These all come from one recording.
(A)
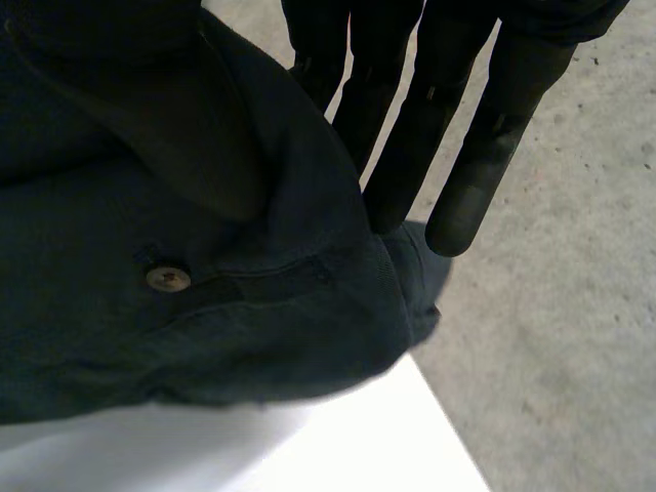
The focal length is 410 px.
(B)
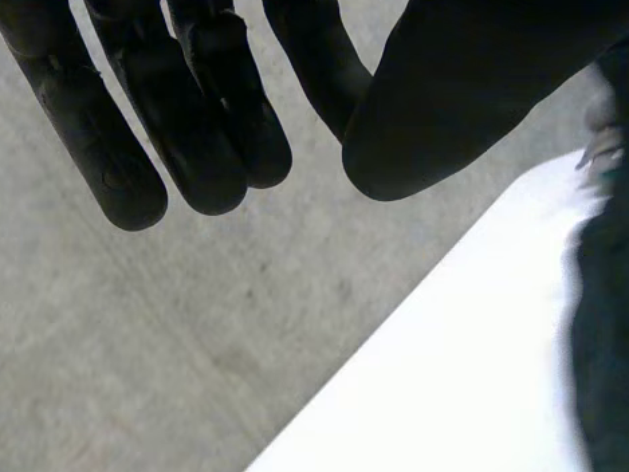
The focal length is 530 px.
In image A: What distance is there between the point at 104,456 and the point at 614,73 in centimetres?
Approx. 66.4cm
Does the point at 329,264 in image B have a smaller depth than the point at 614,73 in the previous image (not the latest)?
No
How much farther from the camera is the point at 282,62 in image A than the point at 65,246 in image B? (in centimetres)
20.0cm
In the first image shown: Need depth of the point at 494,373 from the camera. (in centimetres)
Approx. 56.2cm
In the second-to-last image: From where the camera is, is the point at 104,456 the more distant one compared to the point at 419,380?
No
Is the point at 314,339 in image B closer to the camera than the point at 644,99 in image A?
No
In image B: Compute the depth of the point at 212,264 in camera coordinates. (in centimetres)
Approx. 64.0cm
